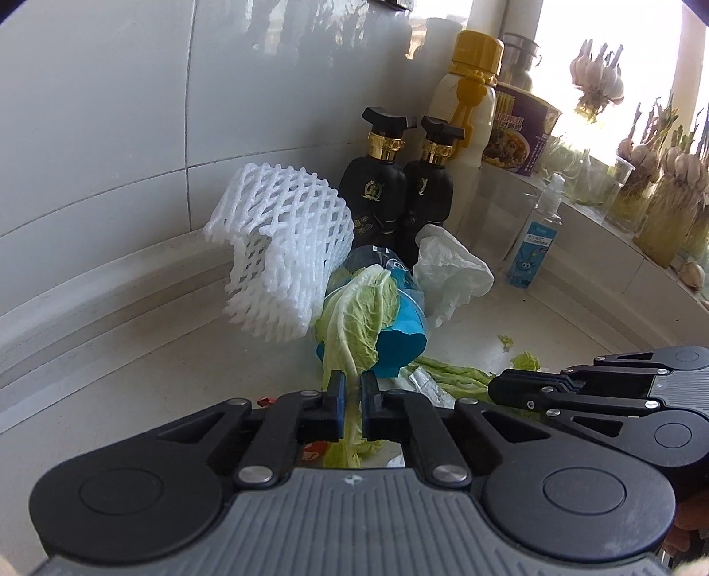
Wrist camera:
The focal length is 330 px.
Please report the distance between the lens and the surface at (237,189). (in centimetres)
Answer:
Roughly 18.3 cm.
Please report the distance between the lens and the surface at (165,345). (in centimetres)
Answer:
Roughly 20.4 cm.
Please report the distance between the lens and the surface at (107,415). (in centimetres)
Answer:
Roughly 15.2 cm.
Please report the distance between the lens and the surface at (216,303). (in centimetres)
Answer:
Roughly 23.8 cm.
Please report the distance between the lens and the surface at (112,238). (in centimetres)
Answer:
Roughly 16.6 cm.
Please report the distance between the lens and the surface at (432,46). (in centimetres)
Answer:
Roughly 28.2 cm.
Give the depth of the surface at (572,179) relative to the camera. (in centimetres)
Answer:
Roughly 32.3 cm.
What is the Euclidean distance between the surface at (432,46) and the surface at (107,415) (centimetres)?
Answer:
Roughly 45.4 cm.
